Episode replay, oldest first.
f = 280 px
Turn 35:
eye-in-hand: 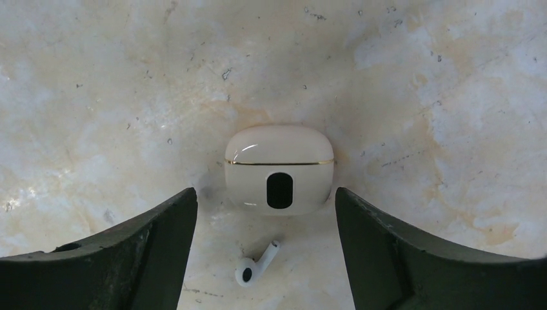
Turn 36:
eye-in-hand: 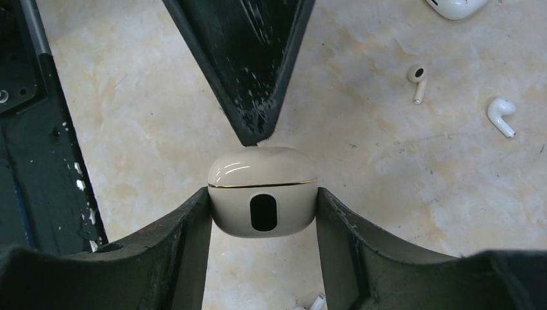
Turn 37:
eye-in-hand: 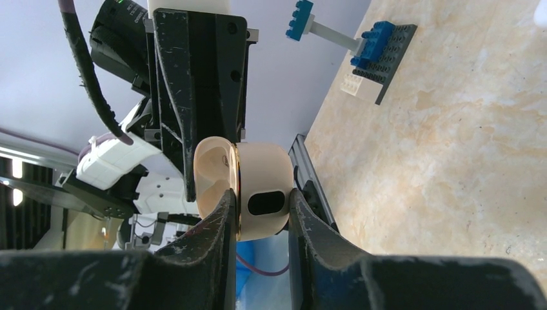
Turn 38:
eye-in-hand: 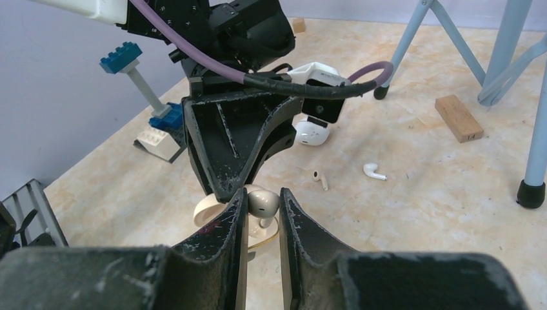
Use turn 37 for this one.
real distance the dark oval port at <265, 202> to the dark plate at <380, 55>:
44.2 centimetres
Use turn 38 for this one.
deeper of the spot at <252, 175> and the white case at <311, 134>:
The white case at <311, 134>
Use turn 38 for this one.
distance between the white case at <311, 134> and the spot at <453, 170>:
18.2 centimetres
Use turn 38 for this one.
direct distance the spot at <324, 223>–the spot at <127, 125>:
52.2 centimetres
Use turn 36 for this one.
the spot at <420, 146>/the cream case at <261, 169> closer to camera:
The cream case at <261, 169>
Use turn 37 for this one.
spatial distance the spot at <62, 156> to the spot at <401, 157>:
86.1 centimetres
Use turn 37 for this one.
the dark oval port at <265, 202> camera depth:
13.2 centimetres
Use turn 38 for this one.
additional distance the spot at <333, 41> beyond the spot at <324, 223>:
27.0 centimetres
